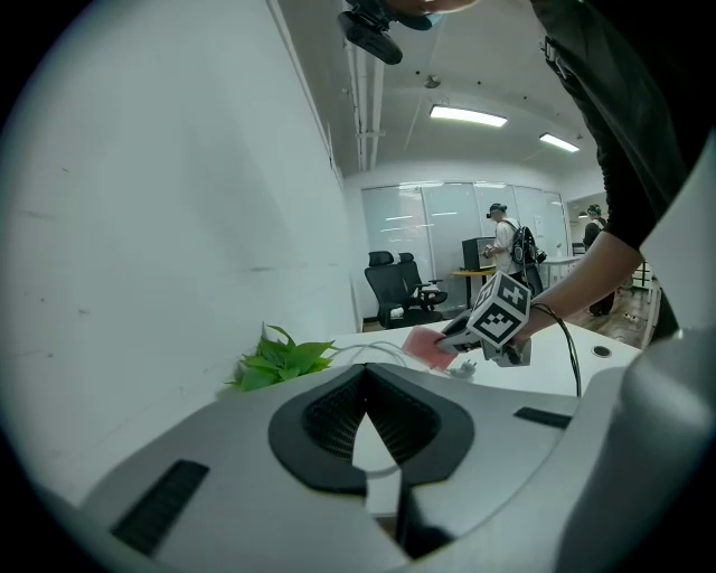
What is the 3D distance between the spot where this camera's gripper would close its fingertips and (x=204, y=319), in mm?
233

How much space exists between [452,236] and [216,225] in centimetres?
327.0

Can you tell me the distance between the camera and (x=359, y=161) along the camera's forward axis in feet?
7.708

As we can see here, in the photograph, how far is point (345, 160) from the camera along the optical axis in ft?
8.487

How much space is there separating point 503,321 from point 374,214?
286.1 centimetres

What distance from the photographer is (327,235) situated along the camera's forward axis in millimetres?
1047

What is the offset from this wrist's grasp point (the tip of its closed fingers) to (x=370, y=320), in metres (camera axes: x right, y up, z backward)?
(0.177, -0.584, -2.864)

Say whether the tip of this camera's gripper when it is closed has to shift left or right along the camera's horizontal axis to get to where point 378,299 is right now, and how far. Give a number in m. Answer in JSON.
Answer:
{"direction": "right", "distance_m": 0.185}

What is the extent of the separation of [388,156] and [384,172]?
35.7 cm

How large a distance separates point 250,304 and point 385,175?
3.150 m

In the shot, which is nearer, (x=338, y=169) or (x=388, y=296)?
(x=388, y=296)

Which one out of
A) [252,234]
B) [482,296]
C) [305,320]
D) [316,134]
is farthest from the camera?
[316,134]

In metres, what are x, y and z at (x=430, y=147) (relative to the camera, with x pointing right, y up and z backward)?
(1.304, 2.593, -2.510)

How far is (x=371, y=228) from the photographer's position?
2.785 metres

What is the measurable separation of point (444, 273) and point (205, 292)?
3.188 meters

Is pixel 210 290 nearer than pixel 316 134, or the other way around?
pixel 210 290

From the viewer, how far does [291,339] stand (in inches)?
12.22

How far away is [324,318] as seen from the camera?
754 millimetres

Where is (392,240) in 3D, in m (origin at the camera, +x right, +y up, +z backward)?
(0.542, 0.776, -2.814)

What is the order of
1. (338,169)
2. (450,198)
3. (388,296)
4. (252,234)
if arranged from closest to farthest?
(252,234) < (388,296) < (338,169) < (450,198)

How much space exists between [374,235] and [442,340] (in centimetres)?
266.2

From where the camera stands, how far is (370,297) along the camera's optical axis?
2920mm

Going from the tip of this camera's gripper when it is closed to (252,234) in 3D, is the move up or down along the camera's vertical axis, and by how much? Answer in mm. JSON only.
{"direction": "up", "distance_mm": 160}

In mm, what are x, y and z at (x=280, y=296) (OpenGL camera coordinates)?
(-203, -28, -401)

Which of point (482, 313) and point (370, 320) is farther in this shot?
point (370, 320)

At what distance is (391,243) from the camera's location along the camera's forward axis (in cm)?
282.2

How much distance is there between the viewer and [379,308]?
1.693 metres
